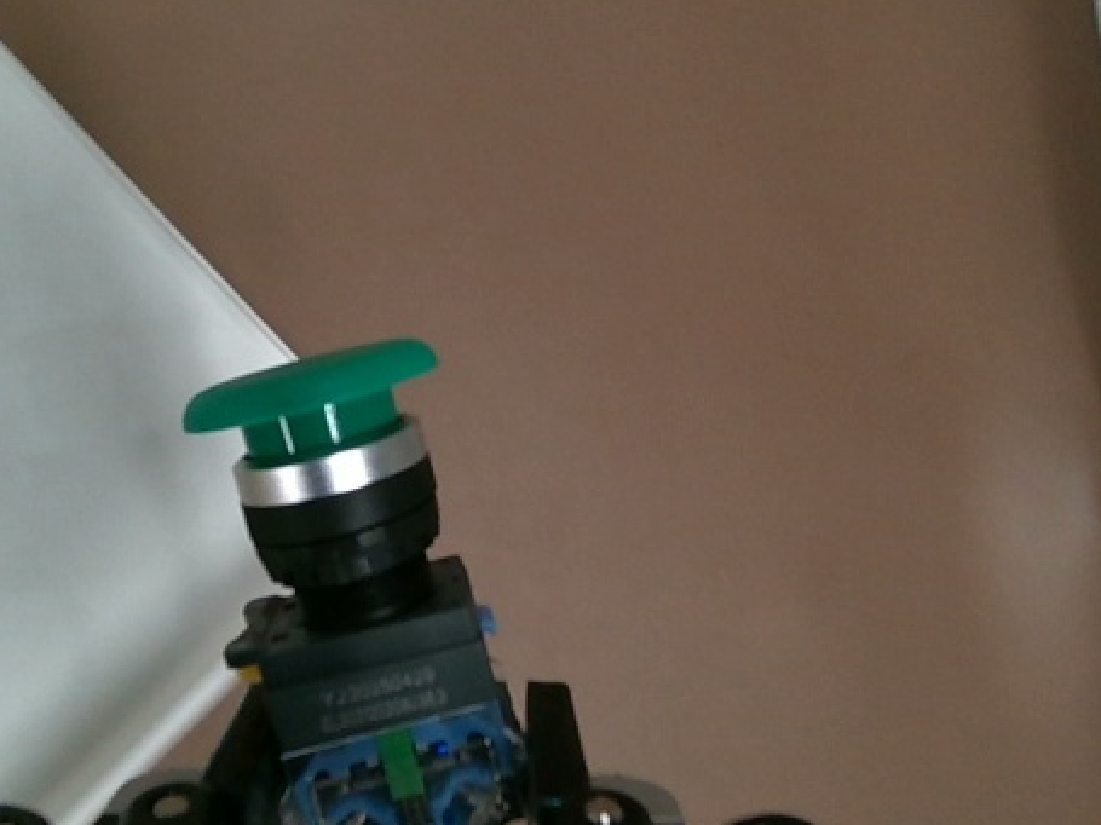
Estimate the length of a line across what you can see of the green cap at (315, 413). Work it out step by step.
True size ≈ 1.4 cm
Opposite edges: (303, 362), (326, 454)
Size in the image = √((326 - 303)² + (454 - 362)²) = 95 px
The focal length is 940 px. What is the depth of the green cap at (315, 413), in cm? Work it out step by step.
Distance from the camera = focal length × true size / size in the image = 940 × 1.4 / 95 = 13.9 cm
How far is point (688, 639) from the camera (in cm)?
45.5
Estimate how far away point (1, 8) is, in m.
0.385
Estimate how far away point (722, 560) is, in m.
0.458
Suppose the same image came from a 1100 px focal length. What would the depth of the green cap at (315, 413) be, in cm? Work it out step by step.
Distance from the camera = focal length × true size / size in the image = 1100 × 1.4 / 95 = 16.2 cm
